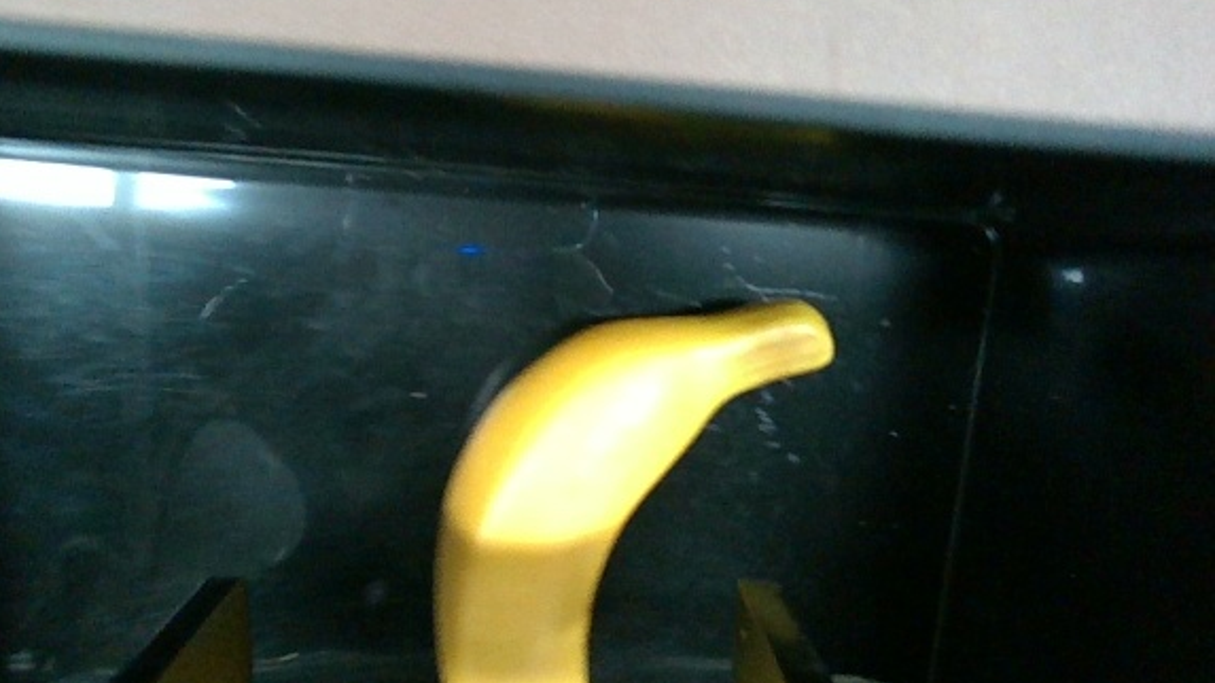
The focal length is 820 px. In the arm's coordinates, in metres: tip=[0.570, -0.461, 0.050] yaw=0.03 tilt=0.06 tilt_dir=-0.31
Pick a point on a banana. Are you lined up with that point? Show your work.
Banana: at (558, 522)
Going straight down, the gripper lands at: (492, 606)
Offset right in the image ~ 0.015 m
Offset up in the image ~ 0.018 m
Image right, in the arm's axes = (cos(yaw), sin(yaw)) = (cos(0.03), sin(0.03)) = (1.000, 0.030)
Image up, in the arm's axes = (-sin(yaw), cos(yaw)) = (-0.030, 1.000)
Move = offset right * image right + offset up * image up = 0.015 * (1.000, 0.030) + 0.018 * (-0.030, 1.000) = (0.014, 0.018) m
Target = tip + move = (0.570, -0.461) + (0.014, 0.018) = (0.584, -0.443) m
Length of the move = sqrt(0.014**2 + 0.018**2) = 0.023 m
Lined up (within 0.02 m)? 0.023 >= 0.02, so no
